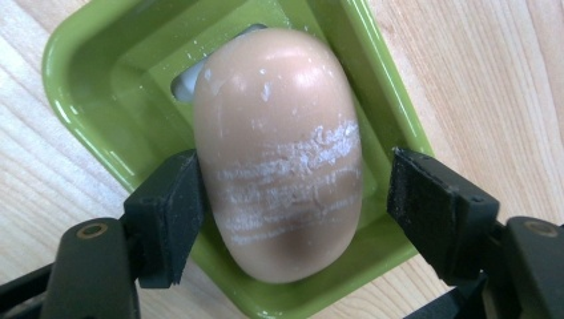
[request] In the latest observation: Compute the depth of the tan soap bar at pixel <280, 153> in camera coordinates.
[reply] 7.5cm.
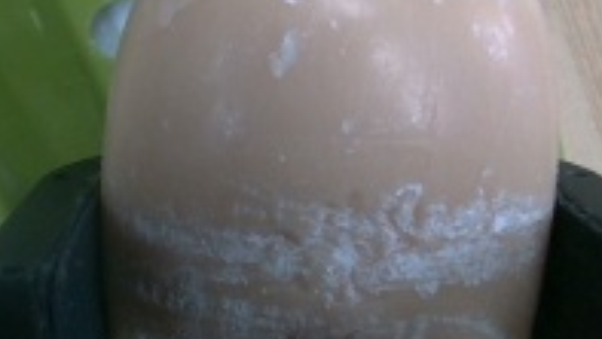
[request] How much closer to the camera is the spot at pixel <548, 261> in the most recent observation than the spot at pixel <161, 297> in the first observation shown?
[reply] 6.1cm.
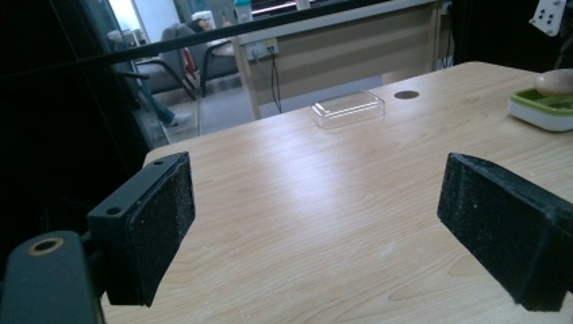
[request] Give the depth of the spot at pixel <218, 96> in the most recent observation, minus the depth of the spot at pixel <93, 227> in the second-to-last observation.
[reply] 286.8cm.
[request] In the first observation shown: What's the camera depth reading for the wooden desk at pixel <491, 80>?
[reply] 12.7cm.
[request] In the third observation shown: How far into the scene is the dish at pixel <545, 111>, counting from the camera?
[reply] 40.1cm.
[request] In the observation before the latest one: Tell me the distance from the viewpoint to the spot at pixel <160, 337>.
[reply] 8.0cm.
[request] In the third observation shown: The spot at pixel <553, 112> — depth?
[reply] 39.3cm.
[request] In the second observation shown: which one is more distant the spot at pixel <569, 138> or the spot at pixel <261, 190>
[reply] The spot at pixel <569, 138>.
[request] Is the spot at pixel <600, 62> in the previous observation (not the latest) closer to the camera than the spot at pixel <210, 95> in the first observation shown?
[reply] No.
